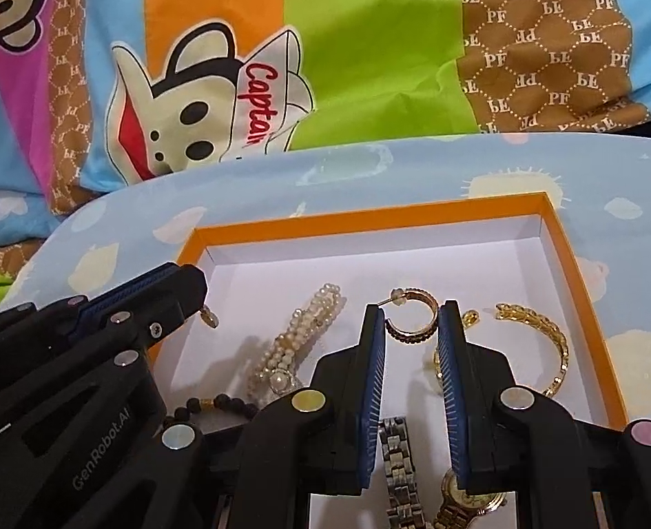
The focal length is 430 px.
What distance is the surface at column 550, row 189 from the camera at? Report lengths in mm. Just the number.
242
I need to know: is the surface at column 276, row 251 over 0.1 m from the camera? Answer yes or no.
yes
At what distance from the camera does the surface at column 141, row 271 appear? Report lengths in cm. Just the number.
28.3
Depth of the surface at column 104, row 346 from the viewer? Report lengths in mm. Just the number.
101
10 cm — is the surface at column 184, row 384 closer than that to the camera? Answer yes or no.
no
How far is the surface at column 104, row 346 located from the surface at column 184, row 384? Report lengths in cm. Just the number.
11.8
